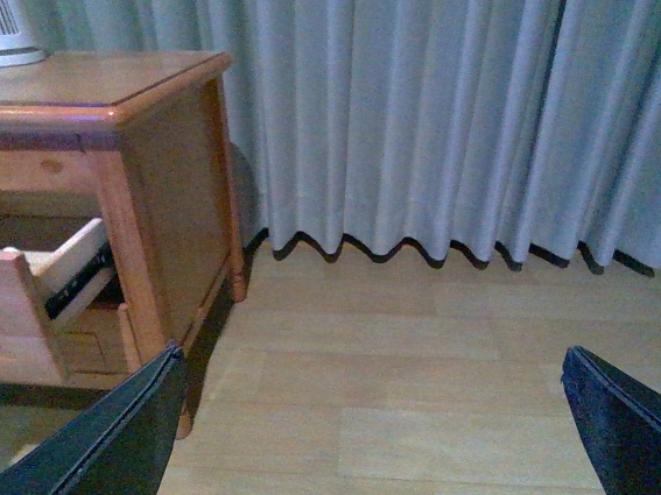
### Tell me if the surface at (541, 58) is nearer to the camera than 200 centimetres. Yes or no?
Yes

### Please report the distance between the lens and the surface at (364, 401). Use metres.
About 0.773 metres

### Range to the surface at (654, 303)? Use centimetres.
About 101.1 centimetres

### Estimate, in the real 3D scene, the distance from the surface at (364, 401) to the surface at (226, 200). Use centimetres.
About 42.4 centimetres

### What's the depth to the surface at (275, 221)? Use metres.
About 1.069 metres

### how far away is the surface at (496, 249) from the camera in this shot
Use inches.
About 47.3 inches

